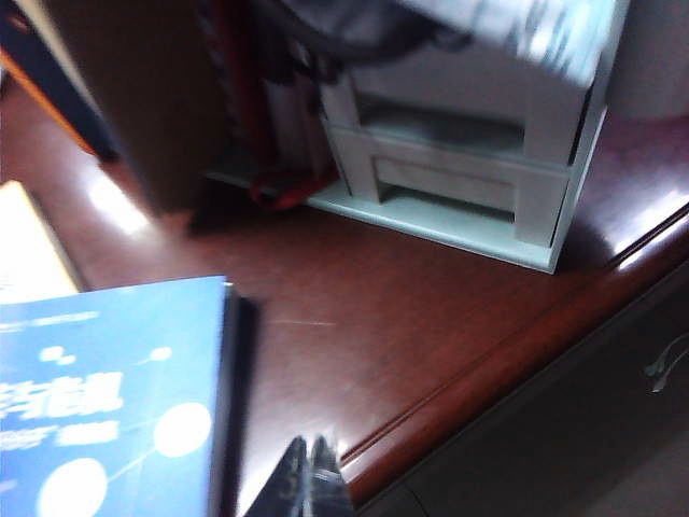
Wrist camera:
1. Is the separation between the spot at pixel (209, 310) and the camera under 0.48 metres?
yep
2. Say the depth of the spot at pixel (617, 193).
around 27.1 centimetres
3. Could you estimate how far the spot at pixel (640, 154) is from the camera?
around 28.1 centimetres
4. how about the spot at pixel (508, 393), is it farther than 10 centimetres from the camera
yep
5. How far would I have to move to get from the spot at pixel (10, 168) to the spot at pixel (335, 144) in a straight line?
around 29.8 centimetres
